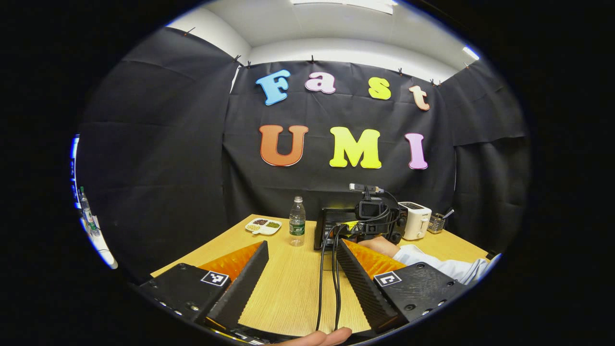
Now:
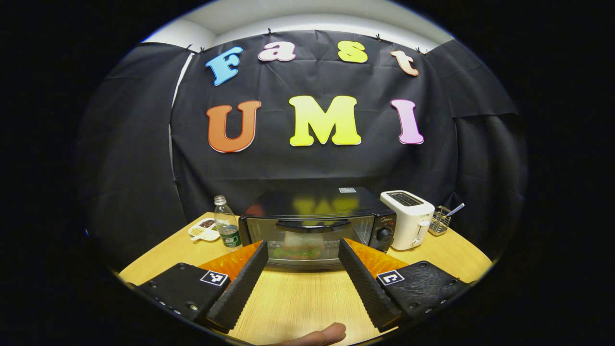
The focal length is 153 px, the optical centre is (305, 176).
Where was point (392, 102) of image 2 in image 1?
[406, 135]
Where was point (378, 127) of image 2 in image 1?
[394, 155]
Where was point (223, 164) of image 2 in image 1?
[272, 175]
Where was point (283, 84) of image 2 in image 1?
[326, 115]
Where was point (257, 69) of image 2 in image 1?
[304, 97]
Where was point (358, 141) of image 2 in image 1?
[379, 166]
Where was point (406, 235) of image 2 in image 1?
[413, 228]
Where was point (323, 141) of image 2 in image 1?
[354, 164]
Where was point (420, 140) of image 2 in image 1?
[424, 166]
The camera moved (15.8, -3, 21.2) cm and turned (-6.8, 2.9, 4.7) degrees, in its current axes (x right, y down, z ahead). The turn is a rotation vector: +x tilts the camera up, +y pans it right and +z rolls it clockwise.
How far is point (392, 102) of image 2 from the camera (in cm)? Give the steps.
Match in image 1: (406, 135)
Lens distortion: too large to triangulate
Depth ~ 61.6 cm
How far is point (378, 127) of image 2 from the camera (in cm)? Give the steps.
Match in image 1: (394, 155)
Lens distortion: too large to triangulate
Depth ~ 64.7 cm
